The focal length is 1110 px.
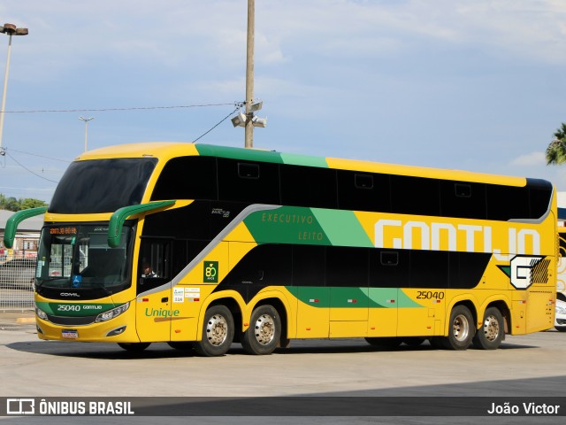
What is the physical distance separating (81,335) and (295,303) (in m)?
4.80

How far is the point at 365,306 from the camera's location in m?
24.6

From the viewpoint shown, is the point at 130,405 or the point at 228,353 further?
the point at 228,353

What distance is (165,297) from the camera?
21156 millimetres

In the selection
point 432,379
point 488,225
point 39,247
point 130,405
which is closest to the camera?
point 130,405

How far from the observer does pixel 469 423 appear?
12.0m

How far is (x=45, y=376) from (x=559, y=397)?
7.44m

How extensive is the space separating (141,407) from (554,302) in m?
18.3

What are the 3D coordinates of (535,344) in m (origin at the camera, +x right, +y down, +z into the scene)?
(6.85, 3.59, 30.23)

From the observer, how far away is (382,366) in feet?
68.8

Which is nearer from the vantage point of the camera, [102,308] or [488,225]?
[102,308]

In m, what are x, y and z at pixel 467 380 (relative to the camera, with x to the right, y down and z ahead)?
(2.98, 2.70, 17.97)

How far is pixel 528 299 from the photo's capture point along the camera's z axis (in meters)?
28.2

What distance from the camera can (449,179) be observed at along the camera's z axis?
26.3 metres

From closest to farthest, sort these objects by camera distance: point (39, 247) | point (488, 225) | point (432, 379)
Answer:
1. point (432, 379)
2. point (39, 247)
3. point (488, 225)

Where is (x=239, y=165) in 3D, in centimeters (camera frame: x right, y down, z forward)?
(-88, -95, 2242)

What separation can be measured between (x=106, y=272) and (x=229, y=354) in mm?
3664

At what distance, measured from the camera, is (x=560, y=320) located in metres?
36.8

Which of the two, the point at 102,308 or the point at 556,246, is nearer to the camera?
the point at 102,308

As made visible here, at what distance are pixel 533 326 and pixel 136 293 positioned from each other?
39.2 feet

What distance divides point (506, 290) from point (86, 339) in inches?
454

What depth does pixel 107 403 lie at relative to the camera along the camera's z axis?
13.0 metres

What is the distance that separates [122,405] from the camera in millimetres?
12773
